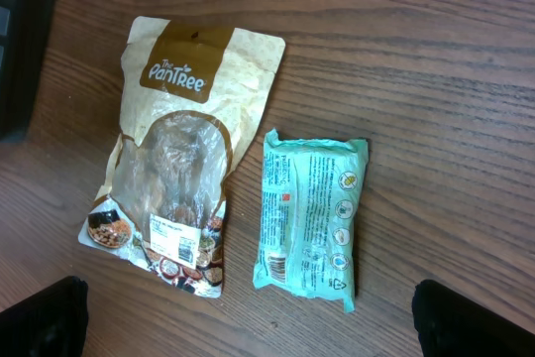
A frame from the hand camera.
Relative to the gripper's fingertips, what are the x, y and z of the snack pouch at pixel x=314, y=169? Camera axes x right, y up, z backward; units metres.
(0.038, 0.040, -0.125)
Using camera axes x right, y up, z backward, what displacement in metres would take the gripper's fingertips to the packet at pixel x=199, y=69?
(-0.047, 0.119, -0.159)
